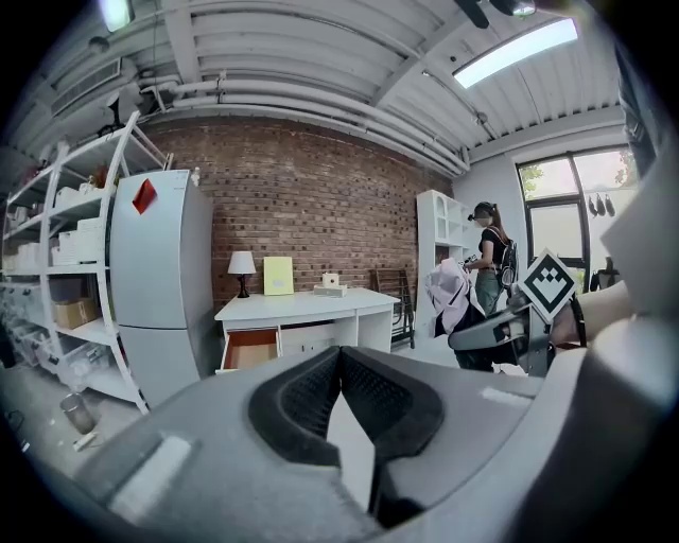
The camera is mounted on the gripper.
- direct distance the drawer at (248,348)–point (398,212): 202.0 centimeters.
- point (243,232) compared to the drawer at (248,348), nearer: The drawer at (248,348).
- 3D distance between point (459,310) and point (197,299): 123.5 centimeters.
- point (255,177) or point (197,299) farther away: Point (255,177).
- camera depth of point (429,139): 150.8 centimeters.
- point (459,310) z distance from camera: 20.0 centimeters.
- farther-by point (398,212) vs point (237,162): 71.2 centimeters.
